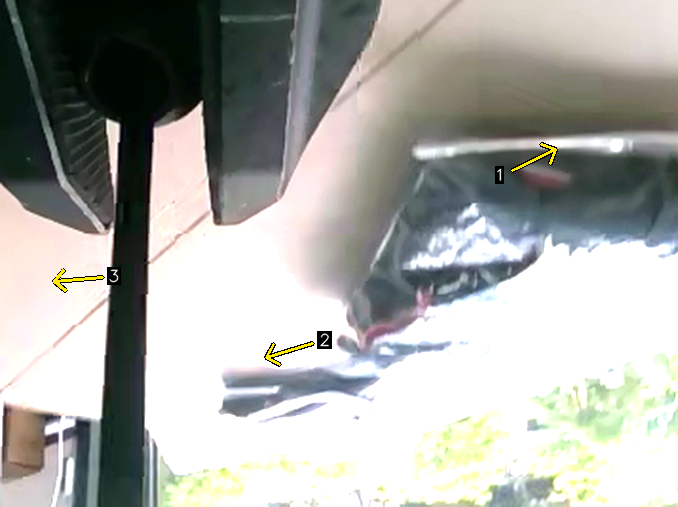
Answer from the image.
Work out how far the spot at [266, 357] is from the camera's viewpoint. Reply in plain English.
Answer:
Seen from the camera, the spot at [266, 357] lies at a depth of 52 cm.
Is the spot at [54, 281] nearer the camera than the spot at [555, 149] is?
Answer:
No.
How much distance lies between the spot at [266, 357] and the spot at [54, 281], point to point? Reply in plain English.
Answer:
The distance of the spot at [266, 357] from the spot at [54, 281] is about 18 cm.
